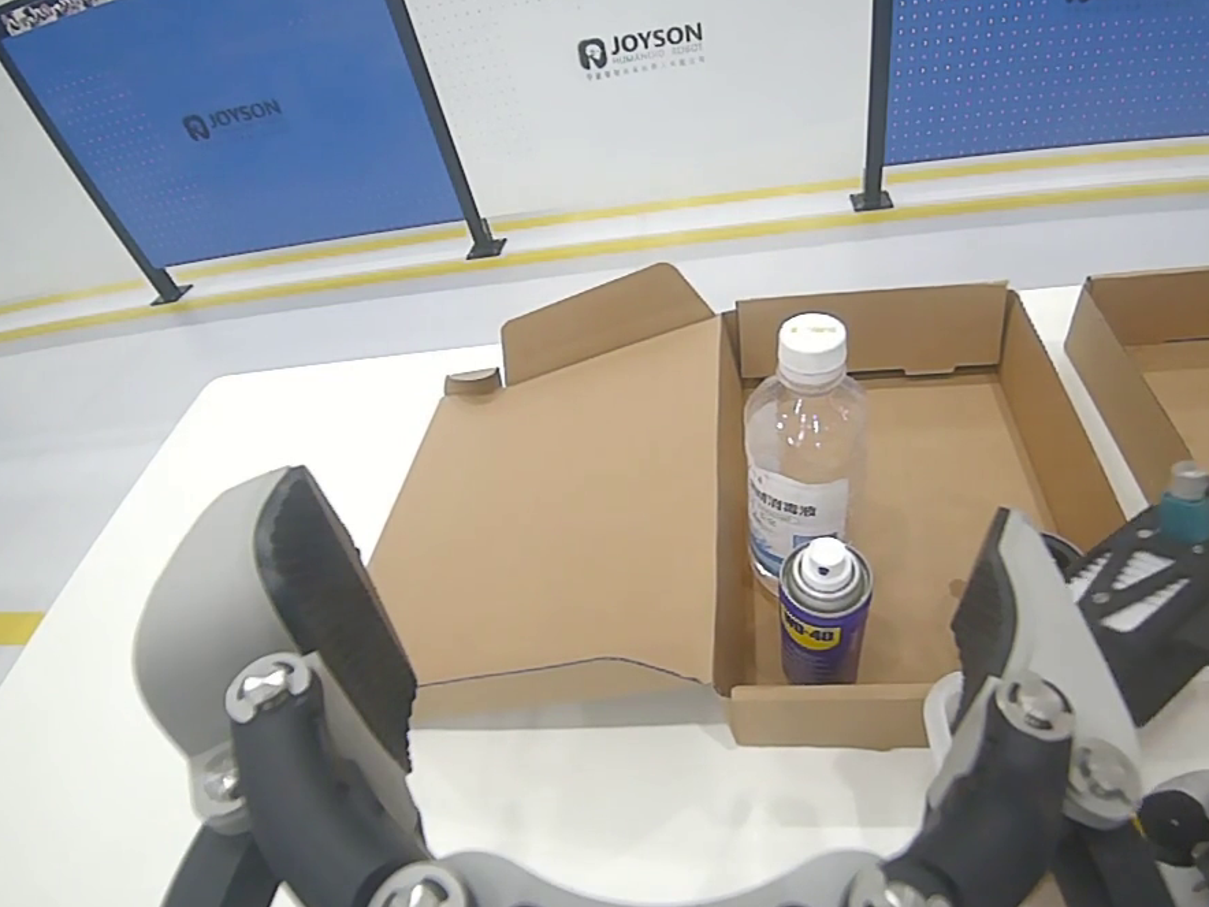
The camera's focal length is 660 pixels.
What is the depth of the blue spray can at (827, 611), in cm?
30.4
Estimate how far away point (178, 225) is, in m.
2.594
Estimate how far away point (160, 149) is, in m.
2.354
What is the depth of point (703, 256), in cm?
222.2
